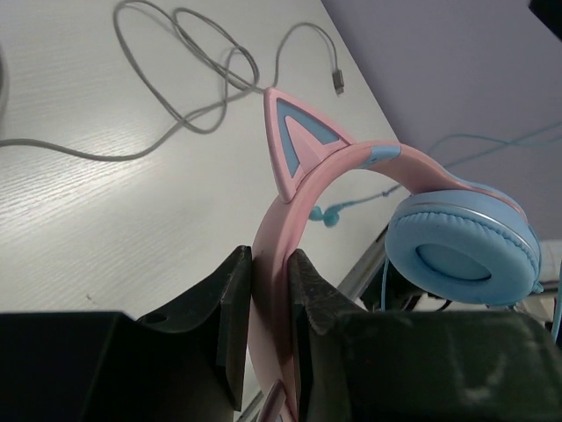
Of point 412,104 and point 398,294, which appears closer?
point 398,294

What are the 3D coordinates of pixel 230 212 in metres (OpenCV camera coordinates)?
(-0.066, -0.005, 0.431)

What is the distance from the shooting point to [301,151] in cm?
15.5

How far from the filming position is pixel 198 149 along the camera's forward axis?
16.76 inches

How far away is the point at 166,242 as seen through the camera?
14.52 inches

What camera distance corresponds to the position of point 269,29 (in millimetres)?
579

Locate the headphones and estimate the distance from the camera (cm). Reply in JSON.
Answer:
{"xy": [461, 251], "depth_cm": 19.2}

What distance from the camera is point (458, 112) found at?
68.4cm

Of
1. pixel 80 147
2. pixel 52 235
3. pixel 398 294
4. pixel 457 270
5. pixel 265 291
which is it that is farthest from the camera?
pixel 398 294

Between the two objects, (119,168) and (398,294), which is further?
(398,294)

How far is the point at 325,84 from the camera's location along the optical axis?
64.0 cm

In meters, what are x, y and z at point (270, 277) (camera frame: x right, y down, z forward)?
(-0.005, 0.023, 0.129)

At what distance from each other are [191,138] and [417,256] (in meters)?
0.311

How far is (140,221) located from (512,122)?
66.8cm

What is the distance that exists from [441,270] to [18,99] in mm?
387

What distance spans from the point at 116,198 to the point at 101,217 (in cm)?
2.5

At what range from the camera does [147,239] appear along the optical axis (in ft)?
1.169

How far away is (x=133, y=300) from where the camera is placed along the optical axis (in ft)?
1.090
